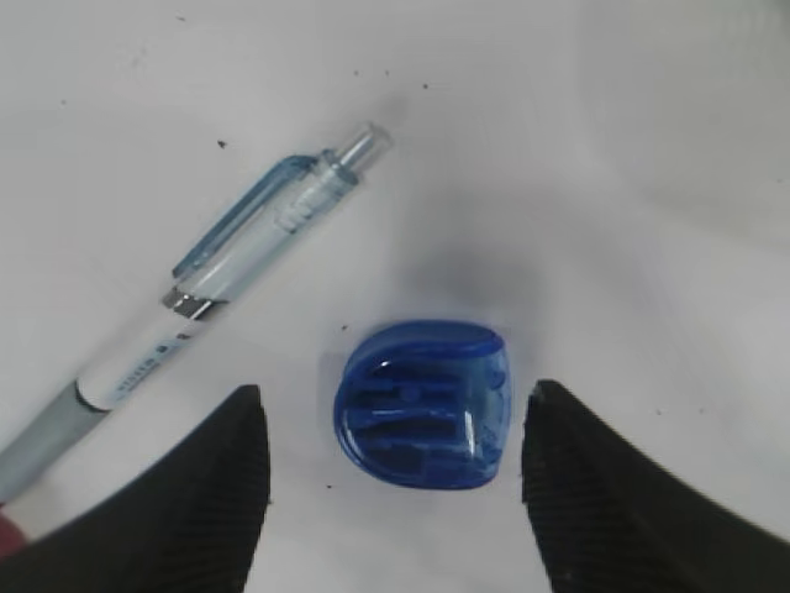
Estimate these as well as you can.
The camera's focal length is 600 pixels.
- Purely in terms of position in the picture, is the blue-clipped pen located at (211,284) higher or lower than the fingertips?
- Higher
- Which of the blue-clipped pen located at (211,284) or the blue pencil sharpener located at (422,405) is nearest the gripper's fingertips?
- The blue pencil sharpener
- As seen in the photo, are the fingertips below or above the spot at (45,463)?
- Above
